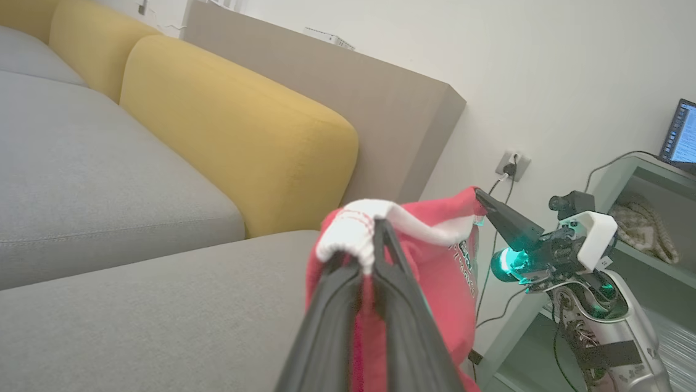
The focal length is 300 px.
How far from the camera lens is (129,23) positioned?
155.1cm

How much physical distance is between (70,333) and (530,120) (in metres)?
1.191

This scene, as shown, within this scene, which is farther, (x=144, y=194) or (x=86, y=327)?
(x=144, y=194)

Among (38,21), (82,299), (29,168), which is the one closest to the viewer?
(82,299)

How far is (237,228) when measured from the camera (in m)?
0.869

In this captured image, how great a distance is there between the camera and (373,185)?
42.52 inches

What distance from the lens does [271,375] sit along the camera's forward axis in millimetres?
385

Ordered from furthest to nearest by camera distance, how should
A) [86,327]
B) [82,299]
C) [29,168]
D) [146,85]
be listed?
[146,85] > [29,168] > [82,299] > [86,327]

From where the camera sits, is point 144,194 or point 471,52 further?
point 471,52

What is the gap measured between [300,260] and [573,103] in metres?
0.953

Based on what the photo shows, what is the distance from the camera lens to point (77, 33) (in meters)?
1.795

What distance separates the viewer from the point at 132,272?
471 millimetres

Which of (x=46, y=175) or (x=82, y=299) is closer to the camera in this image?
(x=82, y=299)

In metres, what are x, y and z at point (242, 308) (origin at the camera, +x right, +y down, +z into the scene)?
(-0.164, 0.176, 0.477)

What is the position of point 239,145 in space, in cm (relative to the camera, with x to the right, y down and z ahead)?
(-34.4, -16.0, 98.4)

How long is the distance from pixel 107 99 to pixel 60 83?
0.164 m

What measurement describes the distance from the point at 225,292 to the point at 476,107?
0.991 metres

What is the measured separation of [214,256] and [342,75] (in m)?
0.842

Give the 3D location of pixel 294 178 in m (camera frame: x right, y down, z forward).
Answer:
(-0.154, -0.052, 0.880)

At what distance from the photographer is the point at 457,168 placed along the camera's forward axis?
3.628ft

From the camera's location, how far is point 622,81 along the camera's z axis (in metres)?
0.834

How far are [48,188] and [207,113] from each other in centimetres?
56.9

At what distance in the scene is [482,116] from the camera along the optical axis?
3.451 feet
